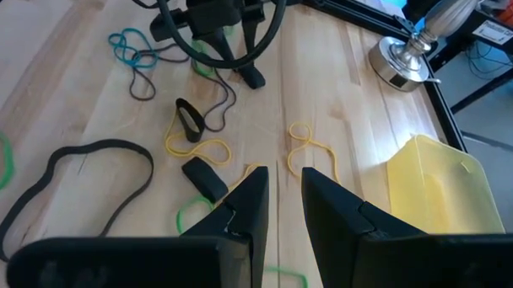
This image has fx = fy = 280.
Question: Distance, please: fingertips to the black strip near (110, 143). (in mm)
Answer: 247 millimeters

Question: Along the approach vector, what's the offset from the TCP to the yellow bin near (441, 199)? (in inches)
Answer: 10.8 inches

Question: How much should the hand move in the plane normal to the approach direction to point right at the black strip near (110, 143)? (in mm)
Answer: 173 millimeters to the left; 53 millimeters down

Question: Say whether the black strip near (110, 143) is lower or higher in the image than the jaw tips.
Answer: higher

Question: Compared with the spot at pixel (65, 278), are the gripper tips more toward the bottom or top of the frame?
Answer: top

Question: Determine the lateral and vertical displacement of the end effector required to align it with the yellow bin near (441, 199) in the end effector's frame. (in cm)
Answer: 27.0 centimeters to the right; 19.1 centimeters down

